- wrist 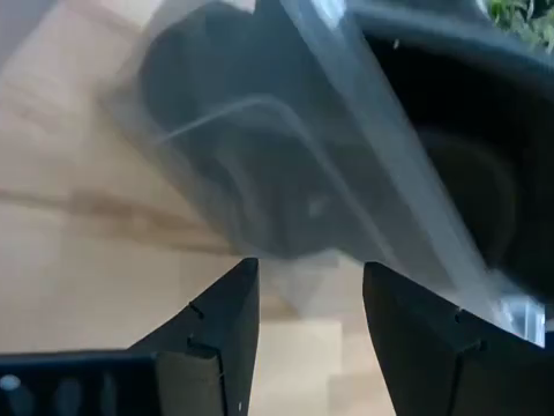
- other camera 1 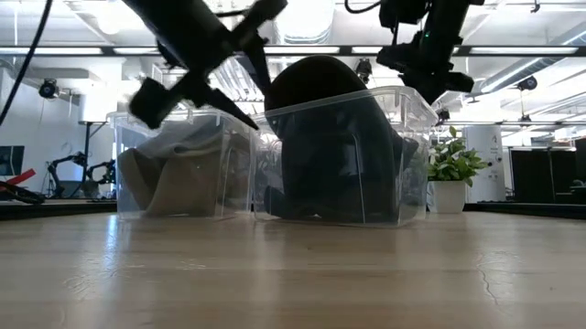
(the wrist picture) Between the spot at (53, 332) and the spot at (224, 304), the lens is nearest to the spot at (224, 304).
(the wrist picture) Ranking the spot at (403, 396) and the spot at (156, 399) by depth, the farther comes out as the spot at (403, 396).
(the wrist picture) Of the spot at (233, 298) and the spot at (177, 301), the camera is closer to the spot at (233, 298).
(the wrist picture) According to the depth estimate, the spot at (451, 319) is 2.8 in from the camera.
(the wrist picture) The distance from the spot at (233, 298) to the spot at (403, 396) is 1.7 in.
